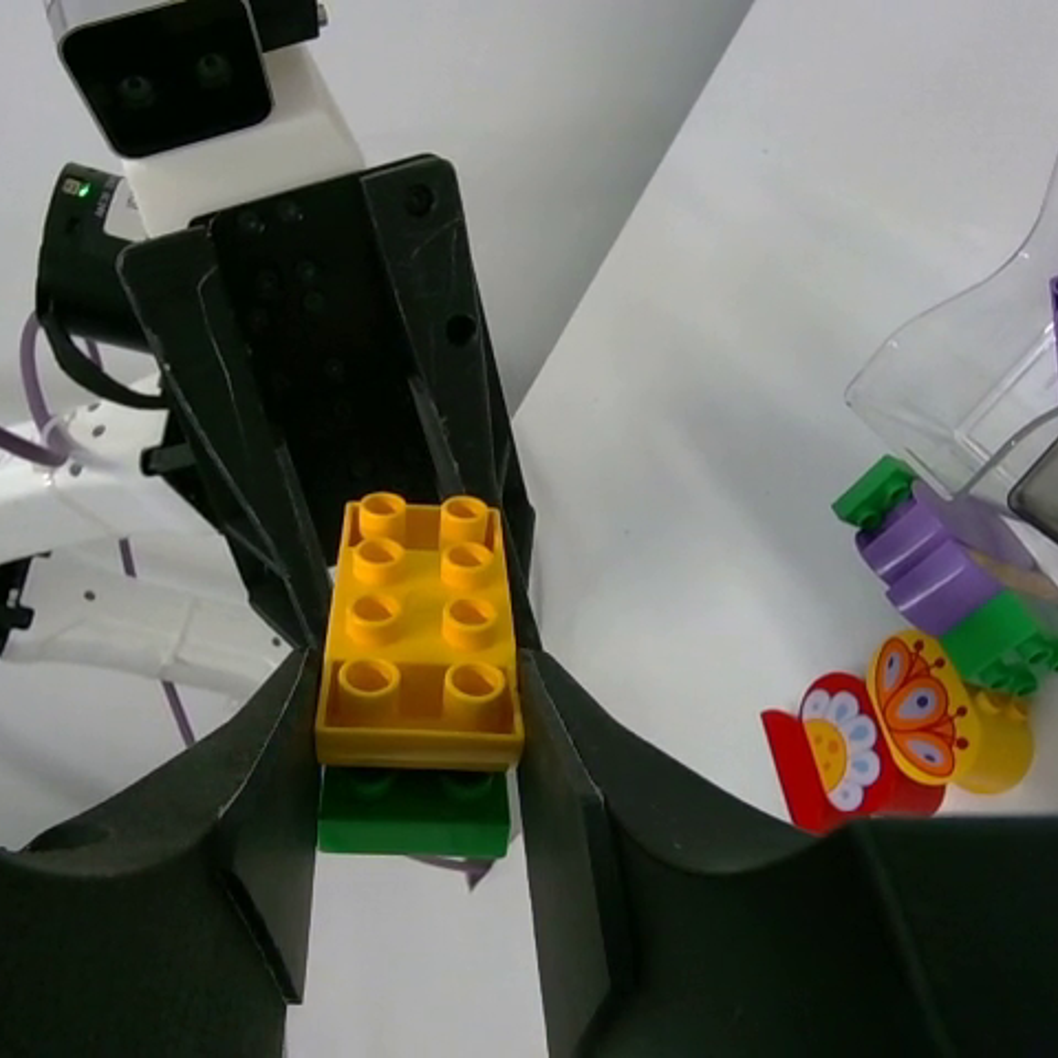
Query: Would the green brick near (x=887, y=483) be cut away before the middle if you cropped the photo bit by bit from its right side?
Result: Yes.
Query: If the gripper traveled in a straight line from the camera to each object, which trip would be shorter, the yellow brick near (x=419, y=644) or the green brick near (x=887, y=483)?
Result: The yellow brick.
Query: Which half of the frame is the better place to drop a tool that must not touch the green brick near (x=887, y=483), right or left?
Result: Left.
